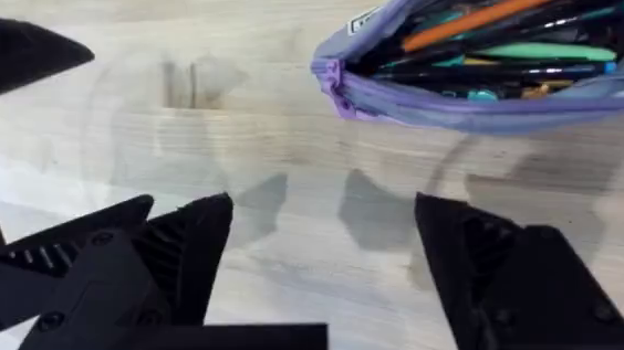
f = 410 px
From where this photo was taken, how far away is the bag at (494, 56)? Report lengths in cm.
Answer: 26.6
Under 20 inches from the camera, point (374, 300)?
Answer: Yes.
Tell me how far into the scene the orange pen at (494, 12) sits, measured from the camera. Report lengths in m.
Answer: 0.254
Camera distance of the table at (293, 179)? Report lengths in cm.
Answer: 36.9
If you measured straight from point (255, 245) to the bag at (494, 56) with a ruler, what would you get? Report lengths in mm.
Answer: 261
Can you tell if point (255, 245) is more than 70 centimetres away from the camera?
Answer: No.
